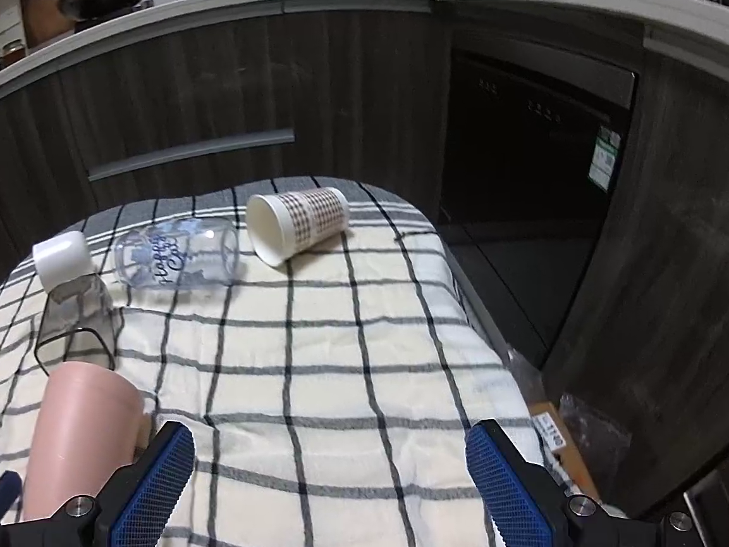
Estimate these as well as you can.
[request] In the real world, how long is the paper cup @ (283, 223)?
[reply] 4.2 in
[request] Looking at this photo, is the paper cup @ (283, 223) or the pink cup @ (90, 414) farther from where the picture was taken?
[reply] The paper cup
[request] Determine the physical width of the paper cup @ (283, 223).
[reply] 2.4 in
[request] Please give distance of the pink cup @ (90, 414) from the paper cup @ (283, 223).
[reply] 9.3 in
